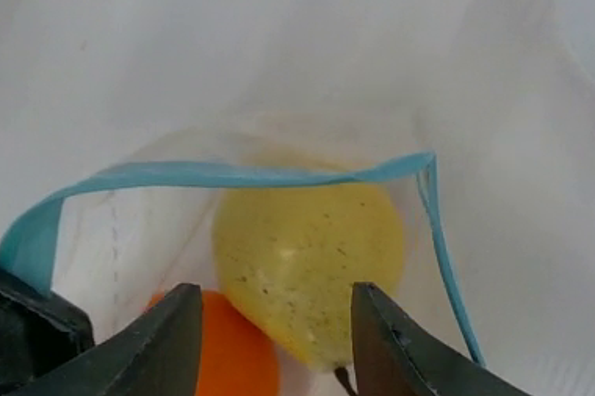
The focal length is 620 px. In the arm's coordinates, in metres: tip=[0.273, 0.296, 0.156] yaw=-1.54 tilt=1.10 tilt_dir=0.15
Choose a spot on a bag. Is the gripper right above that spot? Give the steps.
Bag: pixel (315, 190)
Going straight down, the gripper lands at: (324, 311)
Error right in the image: about -0.003 m
Error up in the image: about 0.045 m
Image right, in the arm's axes = (cos(yaw), sin(yaw)) = (cos(-1.54), sin(-1.54)) = (0.031, -1.000)
Image up, in the arm's axes = (-sin(yaw), cos(yaw)) = (1.000, 0.031)
Move = error right * image right + error up * image up = -0.003 * (0.031, -1.000) + 0.045 * (1.000, 0.031) = (0.045, 0.004) m
Target = tip + move = (0.273, 0.296) + (0.045, 0.004) = (0.318, 0.300) m
Length of the move = sqrt(0.045^2 + 0.004^2) = 0.045 m
Lined up (within 0.02 m)? 0.045 >= 0.02, so no
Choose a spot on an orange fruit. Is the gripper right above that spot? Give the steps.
Orange fruit: pixel (238, 363)
Going straight down, the gripper lands at: (324, 311)
Error right in the image: about -0.036 m
Error up in the image: about -0.019 m
Image right, in the arm's axes = (cos(yaw), sin(yaw)) = (cos(-1.54), sin(-1.54)) = (0.031, -1.000)
Image up, in the arm's axes = (-sin(yaw), cos(yaw)) = (1.000, 0.031)
Move = error right * image right + error up * image up = -0.036 * (0.031, -1.000) + (-0.019) * (1.000, 0.031) = (-0.020, 0.035) m
Target = tip + move = (0.273, 0.296) + (-0.020, 0.035) = (0.253, 0.331) m
Length of the move = sqrt((-0.020)^2 + 0.035^2) = 0.040 m
Lined up (within 0.02 m)? 0.040 >= 0.02, so no
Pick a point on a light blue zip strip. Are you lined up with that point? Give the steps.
Light blue zip strip: pixel (27, 252)
Going straight down, the gripper lands at: (324, 311)
Error right in the image: about -0.045 m
Error up in the image: about 0.006 m
Image right, in the arm's axes = (cos(yaw), sin(yaw)) = (cos(-1.54), sin(-1.54)) = (0.031, -1.000)
Image up, in the arm's axes = (-sin(yaw), cos(yaw)) = (1.000, 0.031)
Move = error right * image right + error up * image up = -0.045 * (0.031, -1.000) + 0.006 * (1.000, 0.031) = (0.005, 0.045) m
Target = tip + move = (0.273, 0.296) + (0.005, 0.045) = (0.278, 0.341) m
Length of the move = sqrt(0.005^2 + 0.045^2) = 0.045 m
Lined up (within 0.02 m)? 0.045 >= 0.02, so no
